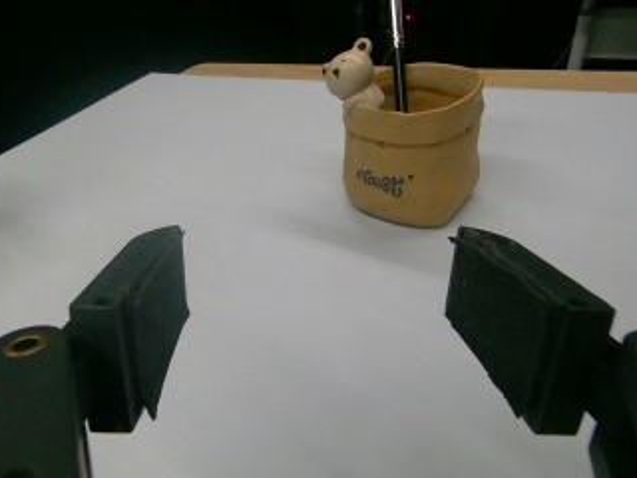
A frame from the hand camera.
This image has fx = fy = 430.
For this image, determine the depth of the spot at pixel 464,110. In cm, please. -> 23.0 centimeters
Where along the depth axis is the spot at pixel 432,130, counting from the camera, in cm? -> 22.9 centimeters
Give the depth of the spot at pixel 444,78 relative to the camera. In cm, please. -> 27.0 centimeters
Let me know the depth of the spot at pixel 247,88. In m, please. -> 0.529 meters
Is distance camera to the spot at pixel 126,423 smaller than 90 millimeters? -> yes
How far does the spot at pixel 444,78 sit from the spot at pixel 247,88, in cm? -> 31.9 centimeters
